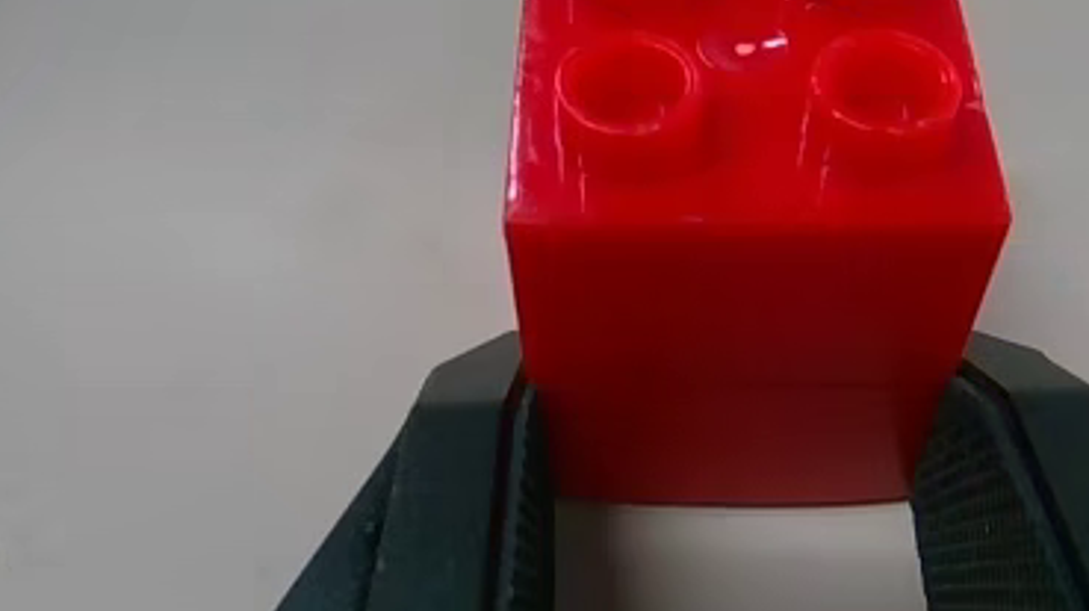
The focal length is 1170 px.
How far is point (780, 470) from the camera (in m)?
0.090
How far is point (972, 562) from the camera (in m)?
0.078
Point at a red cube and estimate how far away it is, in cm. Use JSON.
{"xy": [759, 213], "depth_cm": 7.2}
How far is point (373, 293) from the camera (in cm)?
11.0
